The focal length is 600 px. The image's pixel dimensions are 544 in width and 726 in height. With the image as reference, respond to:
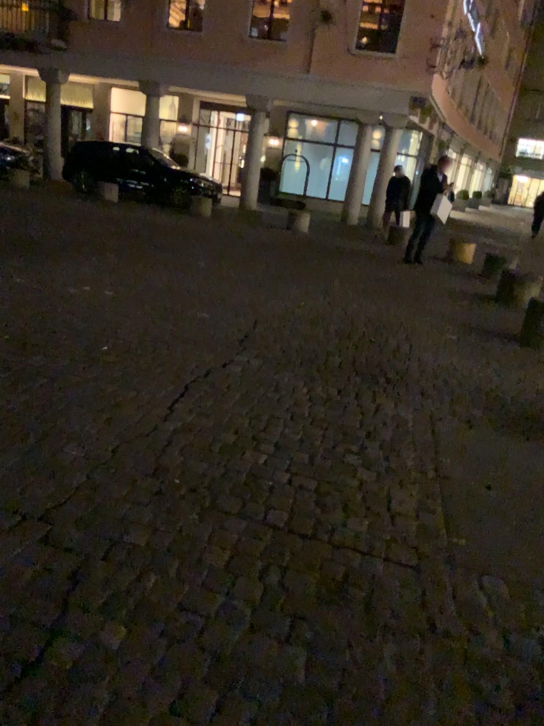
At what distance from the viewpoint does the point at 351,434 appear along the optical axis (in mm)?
2947

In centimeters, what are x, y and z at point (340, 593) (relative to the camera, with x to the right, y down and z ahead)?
(21, 72, 182)

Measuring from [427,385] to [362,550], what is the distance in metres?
2.01

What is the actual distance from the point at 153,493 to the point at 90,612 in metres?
0.62

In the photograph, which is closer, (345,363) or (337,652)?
(337,652)

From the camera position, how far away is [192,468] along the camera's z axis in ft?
7.83

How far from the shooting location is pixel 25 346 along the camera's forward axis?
11.2 ft

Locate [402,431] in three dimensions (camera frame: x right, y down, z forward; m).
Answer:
(0.68, 0.39, 3.09)

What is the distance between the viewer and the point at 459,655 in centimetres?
164

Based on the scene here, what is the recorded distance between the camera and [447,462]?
2.82m

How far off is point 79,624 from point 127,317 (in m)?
2.96

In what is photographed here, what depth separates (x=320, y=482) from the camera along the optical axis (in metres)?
2.44

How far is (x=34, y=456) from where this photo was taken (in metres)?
2.28

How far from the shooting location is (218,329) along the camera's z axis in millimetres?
4355

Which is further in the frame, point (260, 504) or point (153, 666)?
point (260, 504)

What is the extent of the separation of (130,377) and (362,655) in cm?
202

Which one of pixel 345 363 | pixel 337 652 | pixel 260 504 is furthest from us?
pixel 345 363

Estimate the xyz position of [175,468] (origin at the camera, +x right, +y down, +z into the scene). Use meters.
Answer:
(-0.38, 0.45, 2.37)

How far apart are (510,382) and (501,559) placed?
7.66 feet

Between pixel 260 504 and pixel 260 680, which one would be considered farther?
pixel 260 504

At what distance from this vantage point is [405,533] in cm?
218

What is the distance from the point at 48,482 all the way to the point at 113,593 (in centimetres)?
63

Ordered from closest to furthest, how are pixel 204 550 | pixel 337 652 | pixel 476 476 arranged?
1. pixel 337 652
2. pixel 204 550
3. pixel 476 476
